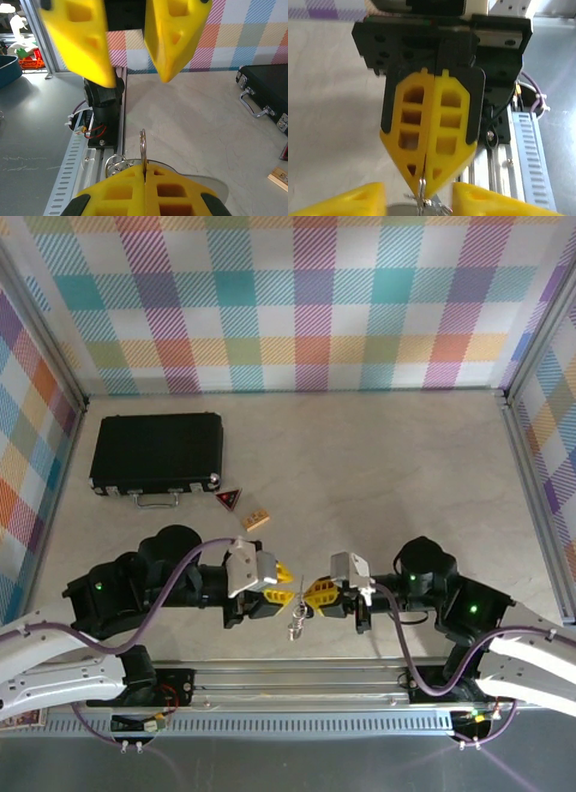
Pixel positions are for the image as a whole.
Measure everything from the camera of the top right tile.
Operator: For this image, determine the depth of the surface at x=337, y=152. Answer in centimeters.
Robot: Estimated at 43.4 centimeters.
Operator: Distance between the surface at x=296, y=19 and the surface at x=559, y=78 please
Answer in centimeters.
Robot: Around 64.8 centimeters, point to point.
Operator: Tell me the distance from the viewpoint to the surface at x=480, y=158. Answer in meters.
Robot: About 0.434 meters from the camera.
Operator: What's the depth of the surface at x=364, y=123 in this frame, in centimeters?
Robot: It's about 47.2 centimeters away.
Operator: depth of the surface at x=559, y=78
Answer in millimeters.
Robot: Somewhere near 552 millimeters.
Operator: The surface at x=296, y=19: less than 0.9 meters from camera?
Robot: Yes.
